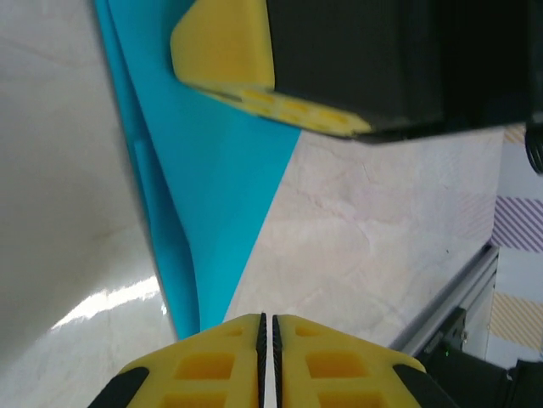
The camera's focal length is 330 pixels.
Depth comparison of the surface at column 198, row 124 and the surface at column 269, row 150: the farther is the surface at column 269, row 150.
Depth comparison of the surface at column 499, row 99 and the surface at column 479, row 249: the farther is the surface at column 479, row 249.
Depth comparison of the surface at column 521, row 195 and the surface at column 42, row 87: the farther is the surface at column 521, row 195.
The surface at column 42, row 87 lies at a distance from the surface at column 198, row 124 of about 0.047 metres.
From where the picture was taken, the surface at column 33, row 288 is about 0.092 metres away.
